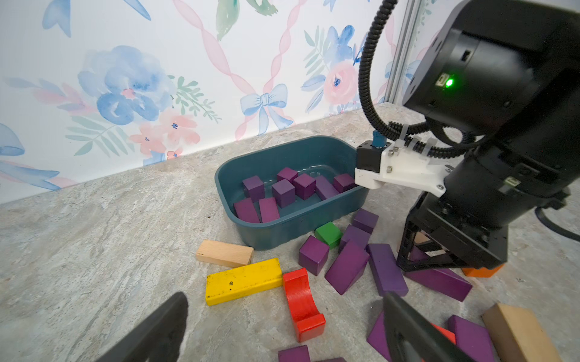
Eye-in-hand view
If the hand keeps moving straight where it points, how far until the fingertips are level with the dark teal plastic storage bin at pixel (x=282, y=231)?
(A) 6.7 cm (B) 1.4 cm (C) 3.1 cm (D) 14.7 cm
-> (D) 14.7 cm
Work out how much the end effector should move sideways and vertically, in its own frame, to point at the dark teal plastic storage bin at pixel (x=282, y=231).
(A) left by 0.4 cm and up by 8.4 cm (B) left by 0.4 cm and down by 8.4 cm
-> (B) left by 0.4 cm and down by 8.4 cm
